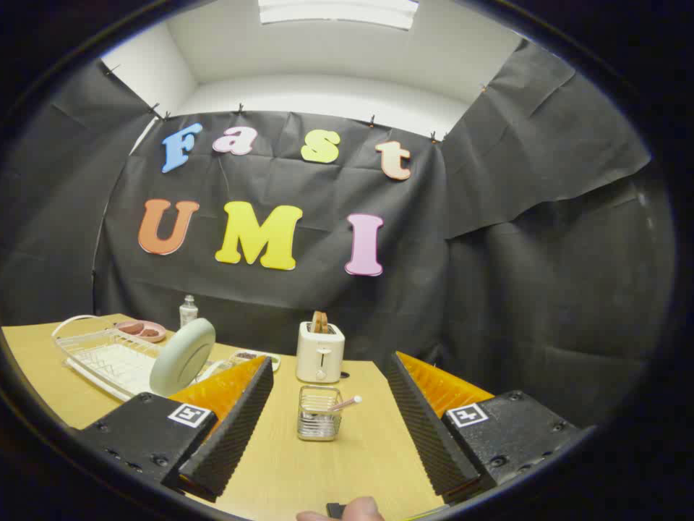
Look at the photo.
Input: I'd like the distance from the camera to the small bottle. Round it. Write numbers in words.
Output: twenty-three inches
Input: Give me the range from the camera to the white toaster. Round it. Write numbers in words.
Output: twenty-one inches
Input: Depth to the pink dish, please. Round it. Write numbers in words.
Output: twenty-one inches
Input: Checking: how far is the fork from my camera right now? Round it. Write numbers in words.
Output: no fork in view
